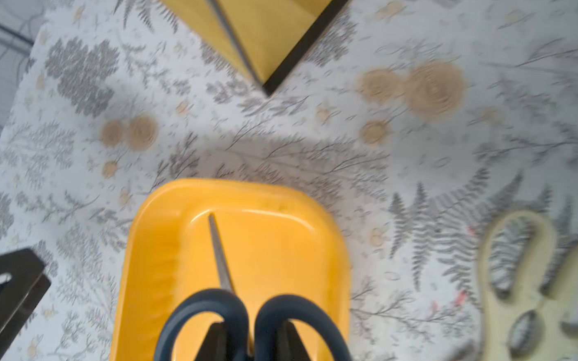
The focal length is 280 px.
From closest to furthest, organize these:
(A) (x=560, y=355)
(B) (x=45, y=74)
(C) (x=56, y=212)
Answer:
(A) (x=560, y=355)
(C) (x=56, y=212)
(B) (x=45, y=74)

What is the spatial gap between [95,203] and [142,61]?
0.16 metres

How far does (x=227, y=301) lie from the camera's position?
8.8cm

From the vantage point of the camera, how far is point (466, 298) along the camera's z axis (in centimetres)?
22.2

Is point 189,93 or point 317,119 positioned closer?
point 317,119

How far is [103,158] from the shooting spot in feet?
0.94

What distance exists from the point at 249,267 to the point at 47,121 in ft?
1.01

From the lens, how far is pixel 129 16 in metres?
0.30

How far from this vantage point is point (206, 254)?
250mm

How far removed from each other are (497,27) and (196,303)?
0.942ft

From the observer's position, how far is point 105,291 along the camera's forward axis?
0.27 metres

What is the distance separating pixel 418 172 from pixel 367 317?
0.12 meters

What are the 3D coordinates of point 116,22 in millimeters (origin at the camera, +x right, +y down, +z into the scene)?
(-209, -178, 306)

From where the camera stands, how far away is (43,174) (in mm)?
297

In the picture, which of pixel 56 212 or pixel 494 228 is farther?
pixel 56 212

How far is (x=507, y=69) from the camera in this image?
237 mm

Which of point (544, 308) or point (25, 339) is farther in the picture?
point (25, 339)

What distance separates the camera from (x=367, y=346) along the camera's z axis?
8.88 inches

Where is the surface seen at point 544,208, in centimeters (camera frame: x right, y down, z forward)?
(17.8, 1.8, 22.3)

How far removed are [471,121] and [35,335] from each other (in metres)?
0.47

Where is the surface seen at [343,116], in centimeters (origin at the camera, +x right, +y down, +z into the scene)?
(4.5, -5.2, 25.1)

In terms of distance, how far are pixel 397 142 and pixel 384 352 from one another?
15.4 centimetres

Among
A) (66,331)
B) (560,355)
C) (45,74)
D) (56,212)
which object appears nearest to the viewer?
(560,355)
